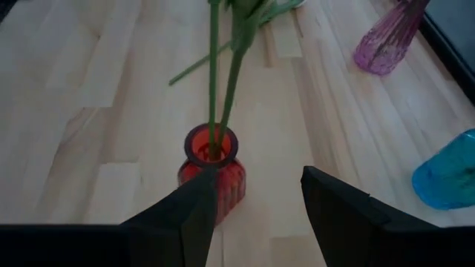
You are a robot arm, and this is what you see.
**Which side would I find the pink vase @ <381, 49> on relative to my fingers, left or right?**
Right.

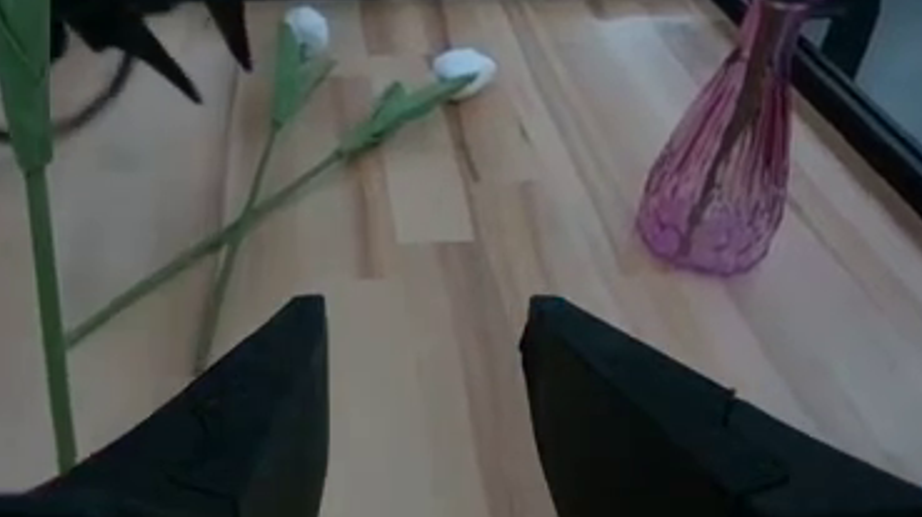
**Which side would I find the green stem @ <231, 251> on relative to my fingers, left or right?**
Left.

